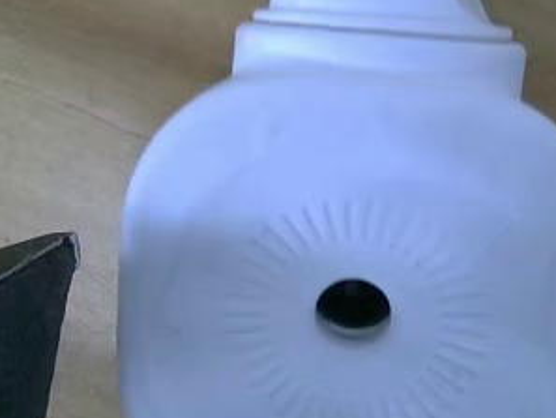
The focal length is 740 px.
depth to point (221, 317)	8.5 cm.
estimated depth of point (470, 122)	7.9 cm.
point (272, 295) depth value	8.5 cm.
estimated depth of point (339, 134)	8.0 cm.
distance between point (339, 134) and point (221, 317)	2.5 cm.
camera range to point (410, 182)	7.9 cm.
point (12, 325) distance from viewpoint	8.1 cm.
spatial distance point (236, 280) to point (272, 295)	0.4 cm.
